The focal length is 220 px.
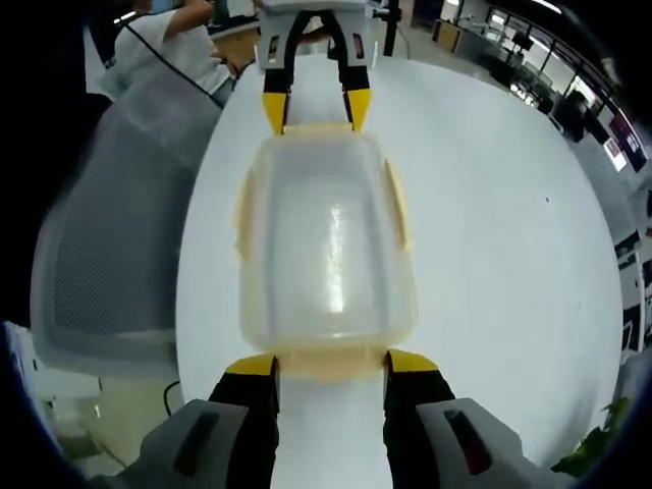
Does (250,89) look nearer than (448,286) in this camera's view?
No

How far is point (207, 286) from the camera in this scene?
0.201 meters

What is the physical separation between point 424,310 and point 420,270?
0.132 feet

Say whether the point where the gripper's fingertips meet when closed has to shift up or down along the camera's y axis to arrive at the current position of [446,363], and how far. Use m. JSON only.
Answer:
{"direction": "down", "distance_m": 0.057}

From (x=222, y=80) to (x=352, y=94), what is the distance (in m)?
0.780

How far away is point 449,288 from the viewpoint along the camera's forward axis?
197mm

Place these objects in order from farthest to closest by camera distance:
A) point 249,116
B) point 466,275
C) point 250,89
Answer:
1. point 250,89
2. point 249,116
3. point 466,275

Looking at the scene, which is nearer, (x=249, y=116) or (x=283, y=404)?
(x=283, y=404)

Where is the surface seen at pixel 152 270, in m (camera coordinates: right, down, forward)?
(-0.215, 0.024, 0.197)

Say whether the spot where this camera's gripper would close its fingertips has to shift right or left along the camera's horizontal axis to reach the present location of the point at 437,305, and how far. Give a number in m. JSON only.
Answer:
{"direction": "right", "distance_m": 0.097}

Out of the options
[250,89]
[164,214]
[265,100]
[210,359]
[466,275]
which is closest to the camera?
[265,100]

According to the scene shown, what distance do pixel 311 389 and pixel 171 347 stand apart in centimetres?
16.6

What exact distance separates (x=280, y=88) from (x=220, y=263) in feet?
0.598

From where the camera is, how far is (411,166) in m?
0.249

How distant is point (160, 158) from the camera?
21.3cm

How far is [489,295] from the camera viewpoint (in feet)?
0.630

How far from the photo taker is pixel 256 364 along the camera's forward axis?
89 millimetres

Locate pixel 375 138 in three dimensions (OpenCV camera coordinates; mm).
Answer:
(63, -156, 264)

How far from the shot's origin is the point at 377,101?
0.303m

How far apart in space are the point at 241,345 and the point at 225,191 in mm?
181

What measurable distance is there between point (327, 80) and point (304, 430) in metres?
0.539

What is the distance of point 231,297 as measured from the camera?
0.198m

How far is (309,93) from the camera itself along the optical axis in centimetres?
31.2

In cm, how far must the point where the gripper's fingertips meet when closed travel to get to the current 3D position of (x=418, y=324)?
9.5

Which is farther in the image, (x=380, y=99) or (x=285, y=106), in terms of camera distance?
(x=380, y=99)

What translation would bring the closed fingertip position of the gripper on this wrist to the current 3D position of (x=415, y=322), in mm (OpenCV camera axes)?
(70, 12, 58)

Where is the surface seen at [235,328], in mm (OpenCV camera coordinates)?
(-91, 76, 188)
